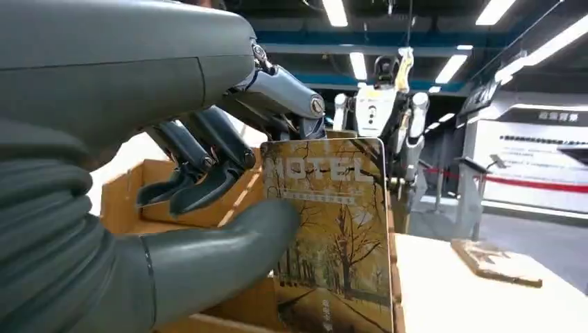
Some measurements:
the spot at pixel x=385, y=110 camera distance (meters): 2.33
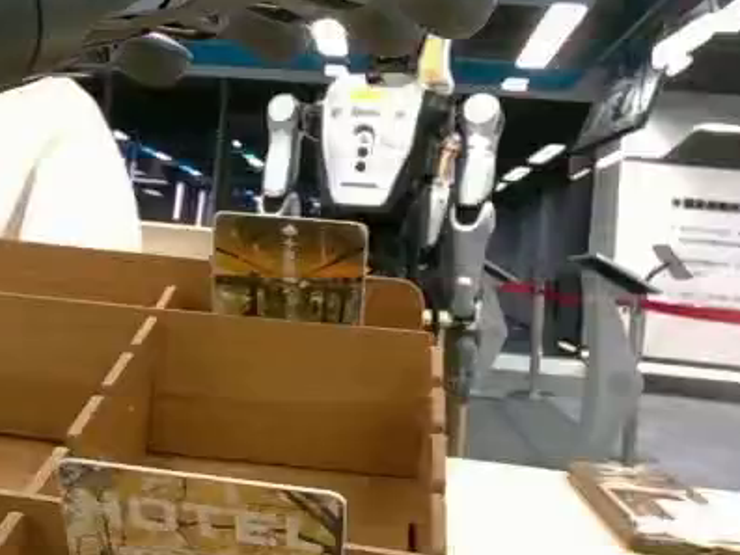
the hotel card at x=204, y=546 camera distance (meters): 0.15
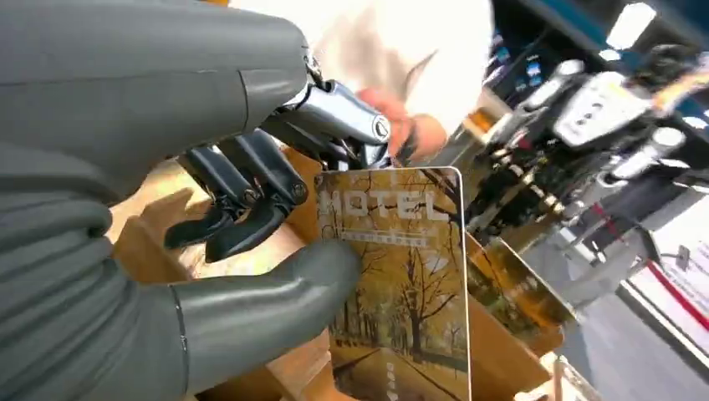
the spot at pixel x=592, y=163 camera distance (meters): 2.11
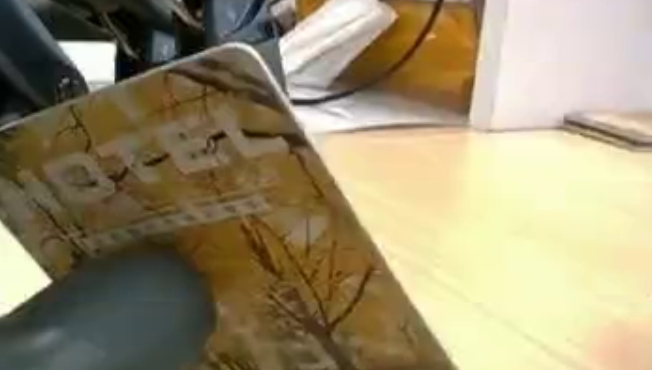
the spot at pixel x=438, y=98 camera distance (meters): 0.60
